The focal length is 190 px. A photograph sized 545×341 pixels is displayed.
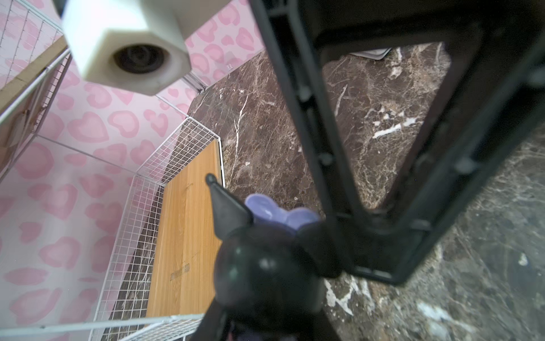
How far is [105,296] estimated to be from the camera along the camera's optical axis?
445 millimetres

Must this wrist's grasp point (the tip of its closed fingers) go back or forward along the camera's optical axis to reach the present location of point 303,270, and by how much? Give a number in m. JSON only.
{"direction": "back", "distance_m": 0.038}

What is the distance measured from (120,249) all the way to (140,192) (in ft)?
0.456

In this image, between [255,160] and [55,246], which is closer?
[255,160]

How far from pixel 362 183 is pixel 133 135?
589 millimetres

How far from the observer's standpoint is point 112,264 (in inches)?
18.20

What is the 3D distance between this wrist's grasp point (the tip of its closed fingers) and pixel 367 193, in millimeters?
140

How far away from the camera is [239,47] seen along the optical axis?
0.568 metres

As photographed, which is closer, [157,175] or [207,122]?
[207,122]

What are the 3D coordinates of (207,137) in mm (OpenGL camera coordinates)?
(-141, 72, -461)

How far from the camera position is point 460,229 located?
0.140 m

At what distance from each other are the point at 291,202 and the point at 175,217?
0.849 feet

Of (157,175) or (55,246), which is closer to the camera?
(55,246)

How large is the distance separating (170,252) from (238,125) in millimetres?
259

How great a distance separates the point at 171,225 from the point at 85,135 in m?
0.316

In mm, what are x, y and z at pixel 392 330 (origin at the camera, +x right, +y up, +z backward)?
(93, -111, -141)

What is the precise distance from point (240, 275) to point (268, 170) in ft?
0.774

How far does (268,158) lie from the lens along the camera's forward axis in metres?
0.299

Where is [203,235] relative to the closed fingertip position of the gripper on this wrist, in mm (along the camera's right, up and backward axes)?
(-99, -47, -206)

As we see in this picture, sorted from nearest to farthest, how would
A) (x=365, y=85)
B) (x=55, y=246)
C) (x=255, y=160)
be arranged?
(x=365, y=85) → (x=255, y=160) → (x=55, y=246)

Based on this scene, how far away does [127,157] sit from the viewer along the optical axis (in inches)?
20.35

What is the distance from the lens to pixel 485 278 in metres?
0.124

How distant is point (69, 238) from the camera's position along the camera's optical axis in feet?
1.360

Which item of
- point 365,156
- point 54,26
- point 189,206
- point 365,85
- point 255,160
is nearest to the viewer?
point 365,156

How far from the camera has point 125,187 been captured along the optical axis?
1.656ft

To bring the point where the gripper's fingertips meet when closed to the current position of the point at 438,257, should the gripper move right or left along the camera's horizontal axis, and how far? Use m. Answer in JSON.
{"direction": "right", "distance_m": 0.128}

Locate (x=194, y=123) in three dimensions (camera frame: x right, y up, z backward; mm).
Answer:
(-211, 126, -556)
